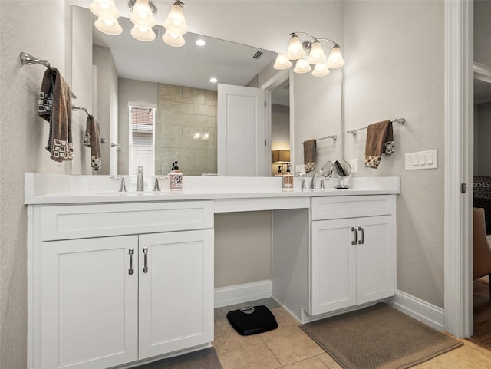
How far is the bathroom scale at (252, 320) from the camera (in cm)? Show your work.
Endpoints: (230, 325), (274, 315)
Actual size ≈ 29.4 cm
Size in the image = √((274 − 230)² + (325 − 315)²) = 45 px
Focal length ≈ 250 px
Depth = focal length × actual size ÷ size in the image = 250 × 29.4 ÷ 45 = 163.3 cm
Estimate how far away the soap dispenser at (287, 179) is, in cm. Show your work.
Endpoints: (288, 165), (288, 190)
Actual size ≈ 19.8 cm
Size in the image = 190 − 165 = 25 px
Depth = focal length × actual size ÷ size in the image = 250 × 19.8 ÷ 25 = 198.0 cm
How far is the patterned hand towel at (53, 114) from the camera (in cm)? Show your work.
Endpoints: (54, 66), (56, 161)
Actual size ≈ 39.8 cm
Size in the image = √((56 − 54)² + (161 − 66)²) = 95 px
Depth = focal length × actual size ÷ size in the image = 250 × 39.8 ÷ 95 = 104.7 cm
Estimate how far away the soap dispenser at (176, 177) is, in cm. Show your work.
Endpoints: (175, 161), (176, 190)
Actual size ≈ 19.5 cm
Size in the image = √((176 − 175)² + (190 − 161)²) = 29 px
Depth = focal length × actual size ÷ size in the image = 250 × 19.5 ÷ 29 = 168.1 cm
